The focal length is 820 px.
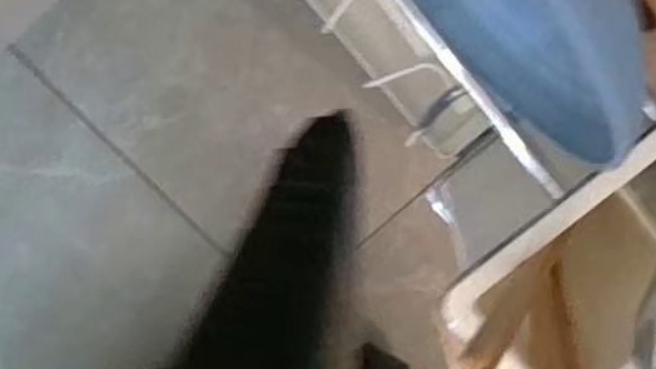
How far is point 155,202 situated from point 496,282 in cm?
68.4

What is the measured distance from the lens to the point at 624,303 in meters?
0.275

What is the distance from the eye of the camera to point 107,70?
2.869 ft

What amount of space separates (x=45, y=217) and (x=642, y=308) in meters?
0.774

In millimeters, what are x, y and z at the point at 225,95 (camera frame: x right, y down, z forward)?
(-100, -92, 870)

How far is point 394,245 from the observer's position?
920 mm

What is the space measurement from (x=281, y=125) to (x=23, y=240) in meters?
0.305

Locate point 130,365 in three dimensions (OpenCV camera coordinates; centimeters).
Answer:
(-21.5, 20.4, 97.4)

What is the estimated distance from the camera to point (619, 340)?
271 mm

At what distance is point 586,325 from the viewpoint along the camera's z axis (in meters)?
0.277

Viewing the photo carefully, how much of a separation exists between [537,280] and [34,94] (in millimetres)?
727

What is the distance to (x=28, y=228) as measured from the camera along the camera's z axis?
0.937 m

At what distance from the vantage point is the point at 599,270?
0.280 metres

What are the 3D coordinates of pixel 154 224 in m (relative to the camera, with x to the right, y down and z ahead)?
(-0.181, 0.043, 0.926)

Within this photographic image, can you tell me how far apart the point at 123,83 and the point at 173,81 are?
50 mm

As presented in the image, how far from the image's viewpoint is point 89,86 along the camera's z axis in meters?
0.882

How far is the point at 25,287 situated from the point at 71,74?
0.803 feet

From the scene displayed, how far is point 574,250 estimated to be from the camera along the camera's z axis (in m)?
0.282
